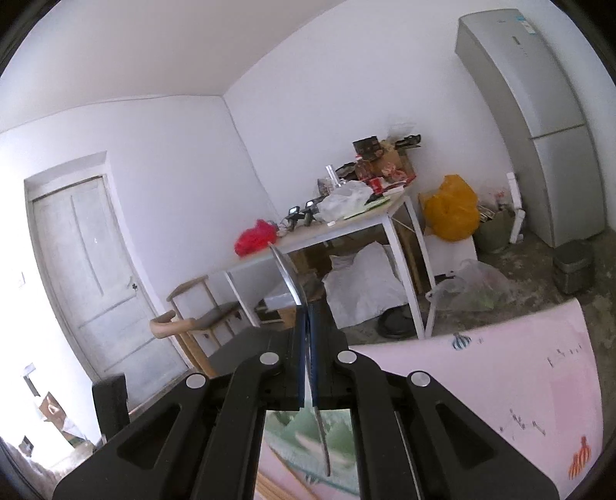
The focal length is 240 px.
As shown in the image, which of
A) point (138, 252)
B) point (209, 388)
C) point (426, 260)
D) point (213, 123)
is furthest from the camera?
point (213, 123)

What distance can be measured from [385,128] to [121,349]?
279.8cm

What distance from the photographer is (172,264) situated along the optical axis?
5.463ft

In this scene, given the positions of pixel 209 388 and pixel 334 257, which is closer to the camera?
pixel 209 388

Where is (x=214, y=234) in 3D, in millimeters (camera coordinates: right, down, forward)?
(-815, -177, 2037)

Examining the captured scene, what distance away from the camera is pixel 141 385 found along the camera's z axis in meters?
1.36

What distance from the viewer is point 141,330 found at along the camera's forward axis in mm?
1517

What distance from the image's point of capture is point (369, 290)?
4.797ft

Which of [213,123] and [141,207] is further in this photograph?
[213,123]

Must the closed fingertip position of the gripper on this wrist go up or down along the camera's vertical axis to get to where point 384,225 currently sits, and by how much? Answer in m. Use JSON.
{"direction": "up", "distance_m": 0.140}

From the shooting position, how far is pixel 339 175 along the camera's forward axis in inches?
78.02

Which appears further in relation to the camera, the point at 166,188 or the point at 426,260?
the point at 166,188

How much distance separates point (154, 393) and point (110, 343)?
55.3cm

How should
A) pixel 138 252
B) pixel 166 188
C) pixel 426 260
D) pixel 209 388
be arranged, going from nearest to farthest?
pixel 209 388
pixel 426 260
pixel 138 252
pixel 166 188

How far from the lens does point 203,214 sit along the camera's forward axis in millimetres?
1982

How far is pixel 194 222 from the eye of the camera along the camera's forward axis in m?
1.90

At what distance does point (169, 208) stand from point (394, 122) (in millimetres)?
1994

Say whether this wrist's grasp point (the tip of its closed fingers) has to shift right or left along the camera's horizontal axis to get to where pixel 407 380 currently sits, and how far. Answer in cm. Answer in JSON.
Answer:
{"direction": "right", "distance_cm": 3.2}

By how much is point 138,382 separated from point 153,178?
1713 millimetres

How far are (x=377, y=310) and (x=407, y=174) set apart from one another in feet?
3.16

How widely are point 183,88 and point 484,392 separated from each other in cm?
308.4

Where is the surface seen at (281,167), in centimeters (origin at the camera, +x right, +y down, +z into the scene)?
(-24.4, -90.8, 238.2)

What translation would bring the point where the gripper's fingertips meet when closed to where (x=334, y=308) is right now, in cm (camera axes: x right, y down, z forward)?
(18.6, 30.6, 133.8)

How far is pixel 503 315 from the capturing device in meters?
0.81

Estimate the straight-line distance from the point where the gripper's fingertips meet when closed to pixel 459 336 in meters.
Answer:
0.40

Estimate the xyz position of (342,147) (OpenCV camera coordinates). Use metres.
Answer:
(0.333, -0.956, 1.953)

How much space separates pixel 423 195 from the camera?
153.6cm
